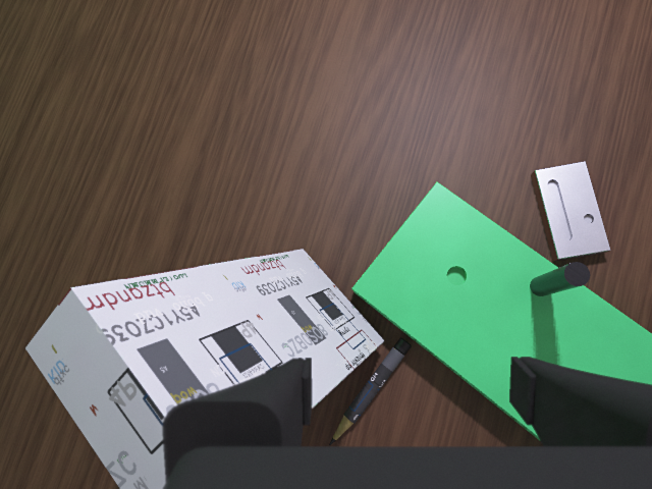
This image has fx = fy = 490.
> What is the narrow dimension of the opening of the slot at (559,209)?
0.9 cm
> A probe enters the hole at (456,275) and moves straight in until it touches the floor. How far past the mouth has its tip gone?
0.7 cm
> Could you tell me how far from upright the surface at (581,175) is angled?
90 deg
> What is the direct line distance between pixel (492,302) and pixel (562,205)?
10.2 cm
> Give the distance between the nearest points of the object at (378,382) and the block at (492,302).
0.5 cm
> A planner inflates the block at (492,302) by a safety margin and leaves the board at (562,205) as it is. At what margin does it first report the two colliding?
1.0 cm
